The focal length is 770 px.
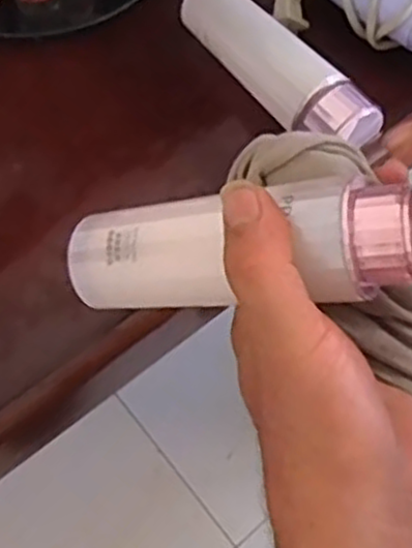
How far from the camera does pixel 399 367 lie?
31.6 cm

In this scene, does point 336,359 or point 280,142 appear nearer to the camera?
point 336,359

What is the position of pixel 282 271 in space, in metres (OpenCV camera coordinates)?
(0.026, -0.001, 0.262)

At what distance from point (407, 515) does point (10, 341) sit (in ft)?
0.859

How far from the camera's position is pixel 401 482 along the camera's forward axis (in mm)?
273

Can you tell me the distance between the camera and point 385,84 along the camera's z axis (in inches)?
22.91

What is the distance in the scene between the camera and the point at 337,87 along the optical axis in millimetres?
468

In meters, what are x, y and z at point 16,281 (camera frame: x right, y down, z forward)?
(-0.113, 0.004, 0.475)

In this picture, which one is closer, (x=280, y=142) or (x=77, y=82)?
(x=280, y=142)

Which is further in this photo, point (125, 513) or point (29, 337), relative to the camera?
point (125, 513)

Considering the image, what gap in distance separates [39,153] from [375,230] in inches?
11.94

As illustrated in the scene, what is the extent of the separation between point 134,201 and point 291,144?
0.652 feet

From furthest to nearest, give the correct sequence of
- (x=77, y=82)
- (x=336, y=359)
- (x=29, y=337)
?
1. (x=77, y=82)
2. (x=29, y=337)
3. (x=336, y=359)

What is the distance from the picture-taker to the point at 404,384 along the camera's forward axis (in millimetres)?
317

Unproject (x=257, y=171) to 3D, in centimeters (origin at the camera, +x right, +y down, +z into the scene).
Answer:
(2.1, -4.3, 31.8)

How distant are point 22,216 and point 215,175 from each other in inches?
4.91

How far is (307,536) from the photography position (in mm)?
258

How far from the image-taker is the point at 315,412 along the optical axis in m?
0.257

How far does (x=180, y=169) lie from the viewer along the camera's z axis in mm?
500

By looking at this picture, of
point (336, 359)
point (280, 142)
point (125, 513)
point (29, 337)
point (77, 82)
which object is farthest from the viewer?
point (125, 513)

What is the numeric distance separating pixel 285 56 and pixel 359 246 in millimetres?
256

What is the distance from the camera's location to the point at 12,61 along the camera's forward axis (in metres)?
0.539

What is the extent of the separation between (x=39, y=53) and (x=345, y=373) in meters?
0.376
